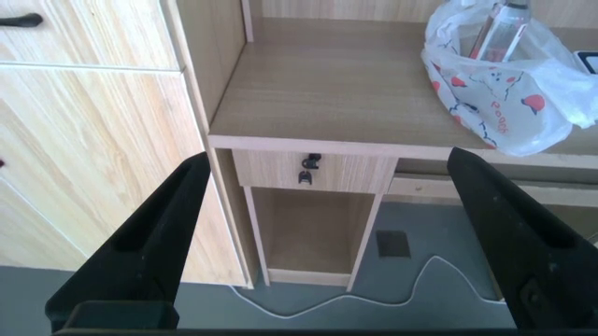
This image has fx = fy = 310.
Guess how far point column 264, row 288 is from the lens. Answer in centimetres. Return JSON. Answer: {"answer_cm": 101.4}
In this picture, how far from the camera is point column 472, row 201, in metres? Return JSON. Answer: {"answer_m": 0.114}
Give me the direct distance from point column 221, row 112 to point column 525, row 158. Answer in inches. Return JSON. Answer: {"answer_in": 19.7}
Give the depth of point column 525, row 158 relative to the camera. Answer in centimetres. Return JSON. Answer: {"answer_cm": 48.7}
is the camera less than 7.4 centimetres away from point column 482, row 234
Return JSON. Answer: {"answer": false}
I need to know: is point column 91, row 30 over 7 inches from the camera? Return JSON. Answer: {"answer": true}
